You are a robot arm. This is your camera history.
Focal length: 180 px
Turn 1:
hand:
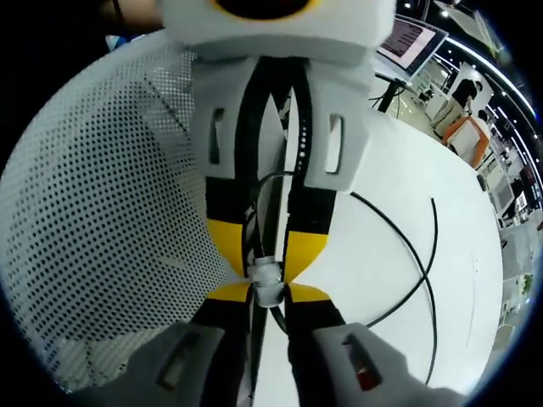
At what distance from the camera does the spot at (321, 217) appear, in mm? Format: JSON {"estimate_mm": 82}
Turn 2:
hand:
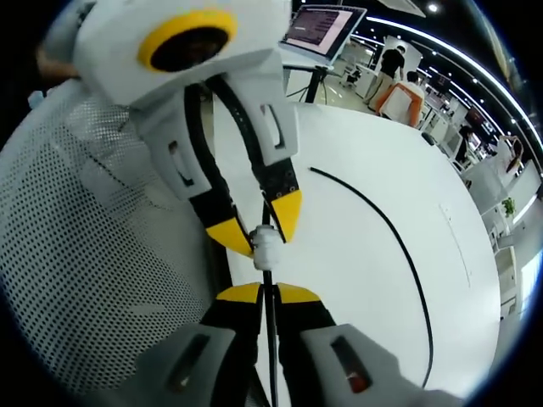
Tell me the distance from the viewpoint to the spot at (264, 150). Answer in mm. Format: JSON {"estimate_mm": 93}
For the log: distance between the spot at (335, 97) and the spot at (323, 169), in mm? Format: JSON {"estimate_mm": 3476}
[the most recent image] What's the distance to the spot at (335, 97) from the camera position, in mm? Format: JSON {"estimate_mm": 2895}
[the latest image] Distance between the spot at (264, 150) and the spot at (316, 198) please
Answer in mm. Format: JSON {"estimate_mm": 205}
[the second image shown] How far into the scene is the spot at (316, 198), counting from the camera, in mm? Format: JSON {"estimate_mm": 282}
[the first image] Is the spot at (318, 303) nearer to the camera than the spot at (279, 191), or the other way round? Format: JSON {"estimate": "spot at (318, 303)"}
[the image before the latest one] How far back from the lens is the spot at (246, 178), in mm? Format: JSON {"estimate_mm": 86}
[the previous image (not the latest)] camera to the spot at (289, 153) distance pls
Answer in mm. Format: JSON {"estimate_mm": 297}
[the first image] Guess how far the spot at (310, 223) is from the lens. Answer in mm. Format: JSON {"estimate_mm": 84}
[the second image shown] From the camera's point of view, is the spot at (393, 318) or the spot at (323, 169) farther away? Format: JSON {"estimate": "spot at (323, 169)"}
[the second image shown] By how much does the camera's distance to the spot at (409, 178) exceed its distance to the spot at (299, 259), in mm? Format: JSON {"estimate_mm": 162}
